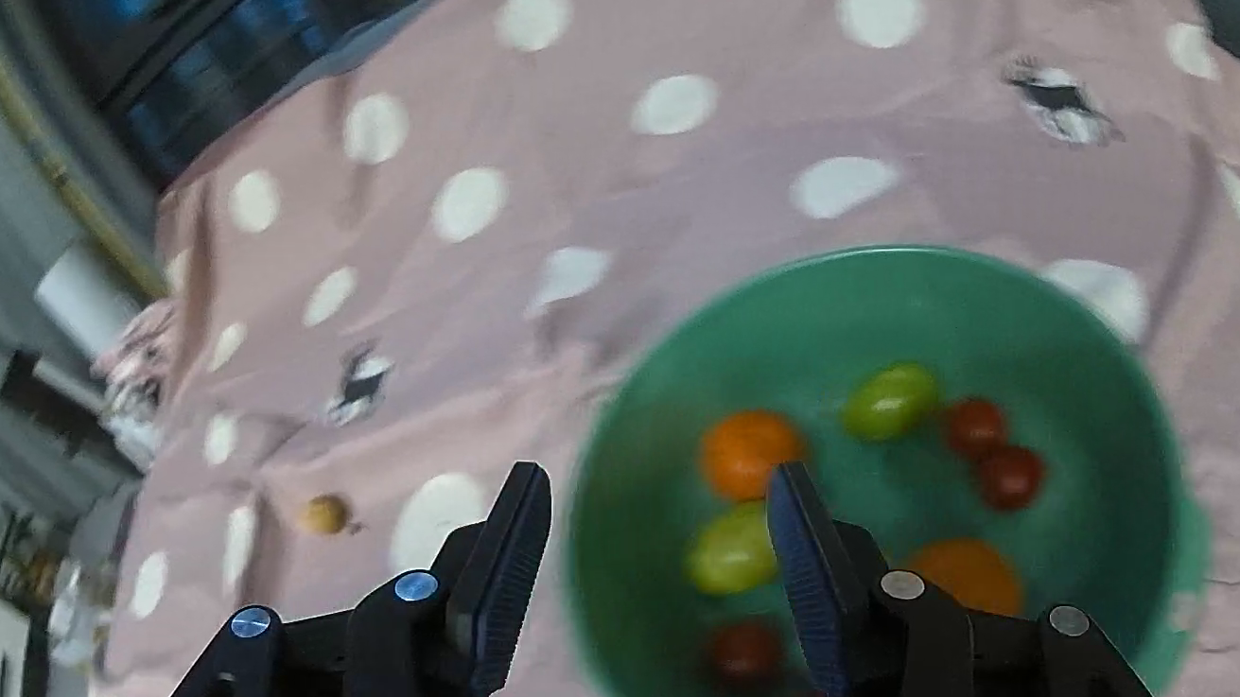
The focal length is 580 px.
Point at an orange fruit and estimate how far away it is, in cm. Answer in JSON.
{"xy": [742, 446], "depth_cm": 23.2}
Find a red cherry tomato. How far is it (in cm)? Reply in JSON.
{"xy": [973, 426], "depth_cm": 21.1}
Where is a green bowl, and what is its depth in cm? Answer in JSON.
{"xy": [1109, 541], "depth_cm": 15.0}
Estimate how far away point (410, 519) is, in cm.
31.3
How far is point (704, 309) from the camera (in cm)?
23.2
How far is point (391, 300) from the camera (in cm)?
47.6
